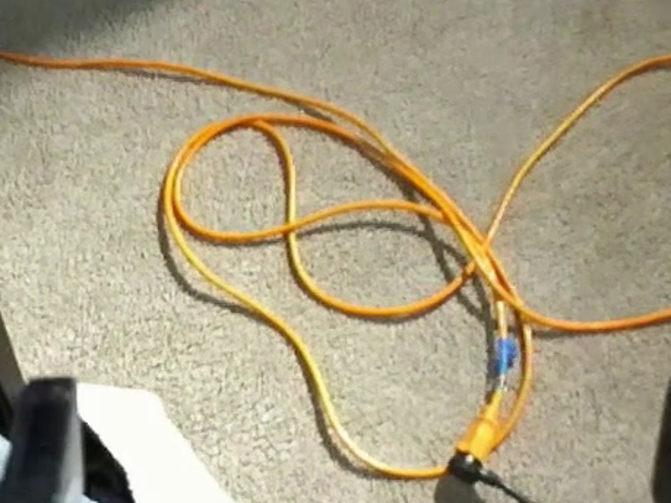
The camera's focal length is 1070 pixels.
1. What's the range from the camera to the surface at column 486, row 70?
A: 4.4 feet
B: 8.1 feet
A: 4.4 feet
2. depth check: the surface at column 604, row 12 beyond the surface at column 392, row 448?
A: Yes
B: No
A: Yes
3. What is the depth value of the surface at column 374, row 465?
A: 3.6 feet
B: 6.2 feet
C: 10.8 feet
A: 3.6 feet
